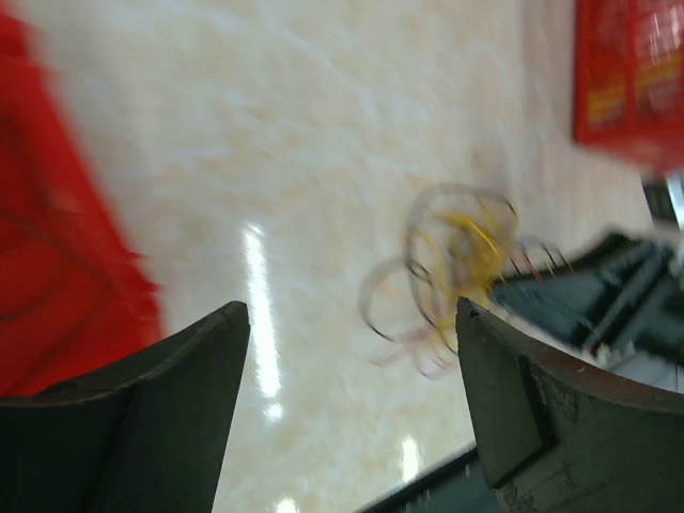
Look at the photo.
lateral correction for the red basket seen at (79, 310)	left
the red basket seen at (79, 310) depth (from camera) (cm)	22
